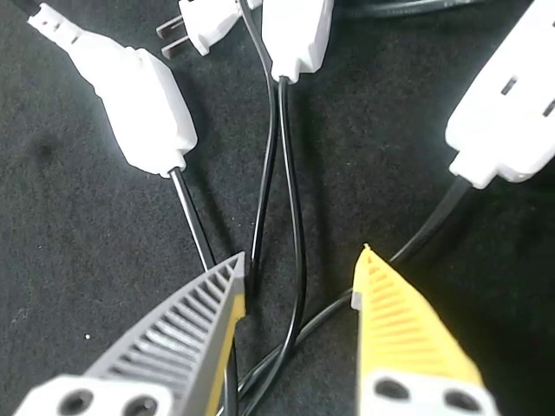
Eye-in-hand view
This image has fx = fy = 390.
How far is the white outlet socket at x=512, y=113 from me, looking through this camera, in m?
0.110
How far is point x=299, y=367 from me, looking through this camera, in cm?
14.5
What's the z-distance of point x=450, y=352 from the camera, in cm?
8.5
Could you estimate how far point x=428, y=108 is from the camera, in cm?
13.8
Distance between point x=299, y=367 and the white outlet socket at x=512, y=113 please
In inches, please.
4.3
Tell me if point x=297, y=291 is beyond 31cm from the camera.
No.
